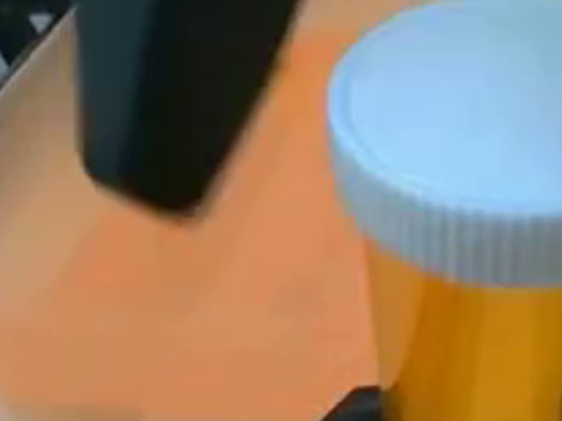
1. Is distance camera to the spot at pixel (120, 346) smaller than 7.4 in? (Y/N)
N.
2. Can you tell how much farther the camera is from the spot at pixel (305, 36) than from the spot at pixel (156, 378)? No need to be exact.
7 in more distance.
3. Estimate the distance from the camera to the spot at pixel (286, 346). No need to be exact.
Estimated at 9 in.
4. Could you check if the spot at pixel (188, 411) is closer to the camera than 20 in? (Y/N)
Y.
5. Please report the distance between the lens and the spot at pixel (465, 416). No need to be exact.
About 3 in.
